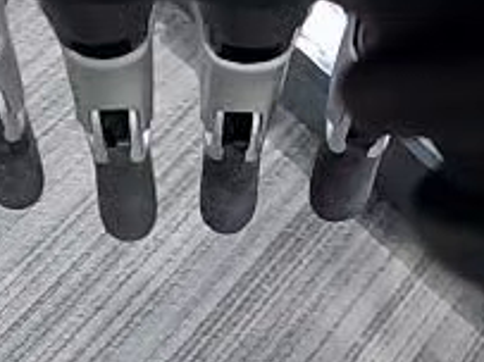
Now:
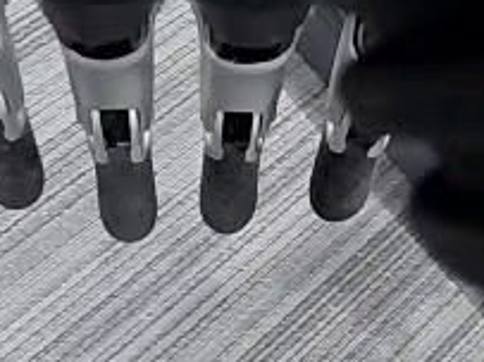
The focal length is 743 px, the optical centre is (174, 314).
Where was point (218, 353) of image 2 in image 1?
[154, 347]
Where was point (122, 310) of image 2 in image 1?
[51, 315]
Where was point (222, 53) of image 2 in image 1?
on the gripper
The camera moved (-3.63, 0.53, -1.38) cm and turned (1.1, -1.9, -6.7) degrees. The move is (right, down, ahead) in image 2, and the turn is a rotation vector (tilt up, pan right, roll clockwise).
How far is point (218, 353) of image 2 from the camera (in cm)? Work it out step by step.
In image 1: (154, 347)
Lens distortion: small
Corrected for the turn = (154, 347) rotated by (-1.1, 1.9, 6.7) degrees = (174, 360)
Parallax in x = 174 - 218 = -44 px
Pixels from centre = 174 - 174 = 0 px
Depth = (focal length * move right - pixels from centre * move ahead) / parallax = (743 * (-3.63) - 0 * (-1.38)) / (-44) = (-2697.09 - 0) / (-44) = -2697.09 / (-44) = 61.3 cm
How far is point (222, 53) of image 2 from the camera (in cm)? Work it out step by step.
In image 1: it moves with the camera, so can't triangulate
Depth: about 13.3 cm
